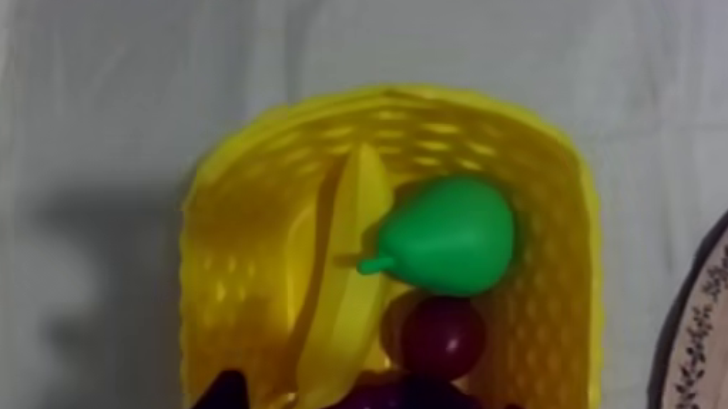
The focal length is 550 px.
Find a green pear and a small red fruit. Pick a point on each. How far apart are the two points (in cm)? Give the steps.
Green pear: at (452, 234), depth ≈ 27.0 cm
Small red fruit: at (443, 338), depth ≈ 28.2 cm
Difference in the image plane ≈ 5.6 cm
Depth difference = 28.2 - 27.0 = 1.2 cm
Distance = √(difference in the image plane² + depth difference²) = √(5.6² + 1.2²) = 5.7 cm
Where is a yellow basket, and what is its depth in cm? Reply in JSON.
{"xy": [550, 223], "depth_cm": 25.5}
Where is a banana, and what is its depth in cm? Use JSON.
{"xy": [345, 272], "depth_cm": 30.0}
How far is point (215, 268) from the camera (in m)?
0.265
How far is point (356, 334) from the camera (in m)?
0.299
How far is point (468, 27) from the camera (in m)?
0.337
